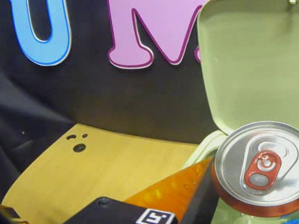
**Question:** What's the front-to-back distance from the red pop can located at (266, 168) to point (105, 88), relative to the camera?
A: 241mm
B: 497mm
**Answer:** B

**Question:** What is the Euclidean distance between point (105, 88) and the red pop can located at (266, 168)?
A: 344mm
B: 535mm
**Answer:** B

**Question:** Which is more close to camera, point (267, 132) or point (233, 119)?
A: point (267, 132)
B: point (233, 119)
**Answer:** A

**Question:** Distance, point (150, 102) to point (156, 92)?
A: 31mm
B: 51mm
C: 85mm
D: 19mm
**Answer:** B

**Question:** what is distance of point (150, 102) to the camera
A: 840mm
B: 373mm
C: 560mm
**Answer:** C

